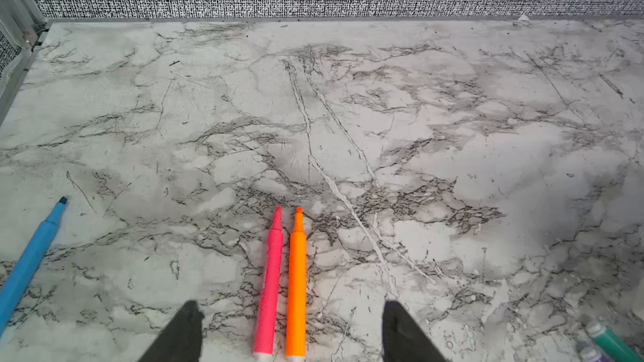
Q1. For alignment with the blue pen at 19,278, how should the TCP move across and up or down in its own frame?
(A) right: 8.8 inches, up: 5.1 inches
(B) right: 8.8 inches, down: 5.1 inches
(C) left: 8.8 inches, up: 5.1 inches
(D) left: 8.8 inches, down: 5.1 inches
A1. D

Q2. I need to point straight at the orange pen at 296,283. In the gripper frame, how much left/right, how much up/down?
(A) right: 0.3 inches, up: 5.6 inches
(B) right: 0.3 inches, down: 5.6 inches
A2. B

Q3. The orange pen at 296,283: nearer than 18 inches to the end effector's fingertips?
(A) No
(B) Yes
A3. B

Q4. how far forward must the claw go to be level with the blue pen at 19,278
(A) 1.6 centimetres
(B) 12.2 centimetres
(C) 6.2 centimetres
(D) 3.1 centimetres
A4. B

